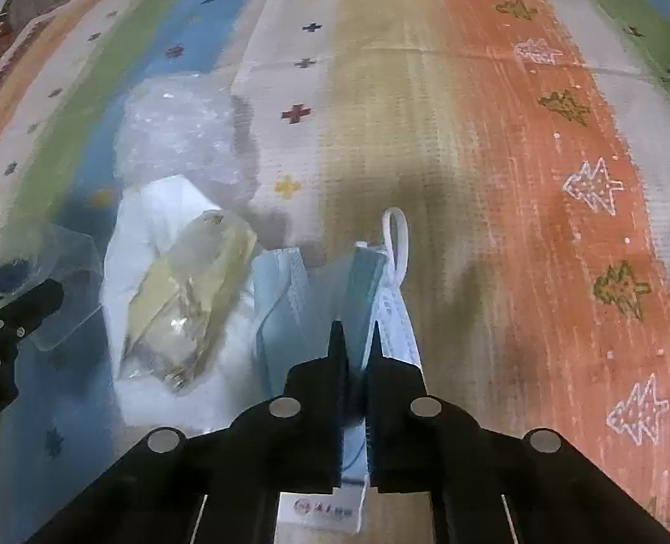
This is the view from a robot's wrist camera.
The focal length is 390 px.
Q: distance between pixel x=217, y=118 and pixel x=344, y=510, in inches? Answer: 7.8
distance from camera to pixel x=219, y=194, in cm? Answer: 20.3
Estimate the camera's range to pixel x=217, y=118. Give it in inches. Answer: 7.7
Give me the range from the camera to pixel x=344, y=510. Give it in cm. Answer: 13.0
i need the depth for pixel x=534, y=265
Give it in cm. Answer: 18.3
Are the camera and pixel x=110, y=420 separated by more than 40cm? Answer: No.
